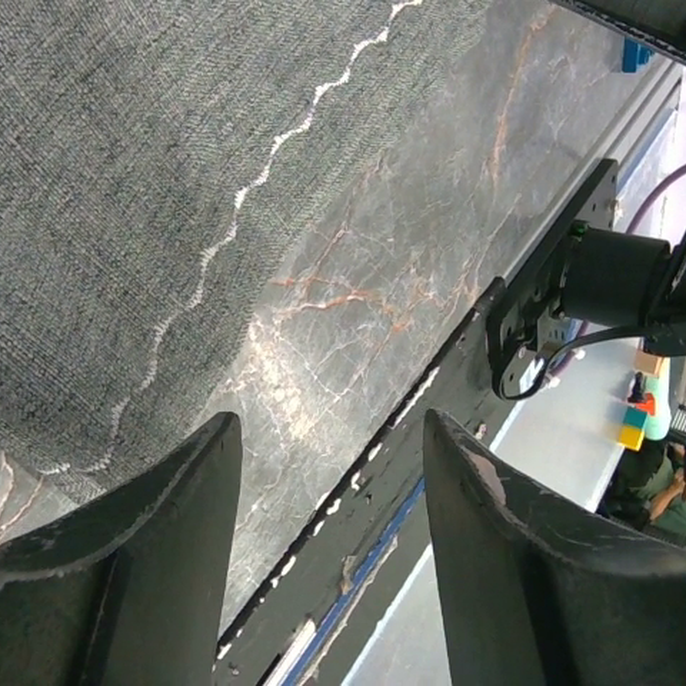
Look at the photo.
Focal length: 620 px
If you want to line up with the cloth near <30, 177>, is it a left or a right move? left
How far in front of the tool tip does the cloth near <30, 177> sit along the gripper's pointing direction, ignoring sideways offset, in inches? 1.2
